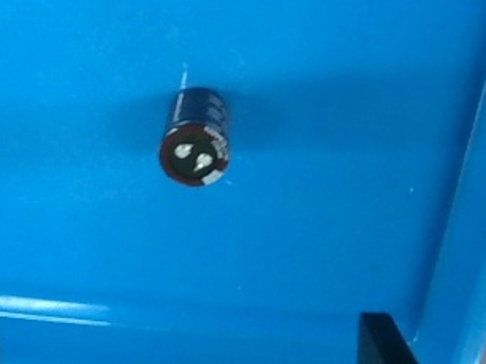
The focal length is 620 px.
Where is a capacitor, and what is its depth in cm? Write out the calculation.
Pixel: (195, 143)
Edges: (163, 136), (227, 136)
Apparent size = 227 - 163 = 64 px
Real size ~ 2.6 cm
Depth = focal length * real size / apparent size = 620 * 2.6 / 64 = 25.2 cm
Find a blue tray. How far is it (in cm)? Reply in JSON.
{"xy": [5, 35], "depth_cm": 29.0}
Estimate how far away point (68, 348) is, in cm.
34.4
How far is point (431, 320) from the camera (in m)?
0.34
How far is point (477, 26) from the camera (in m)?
0.28
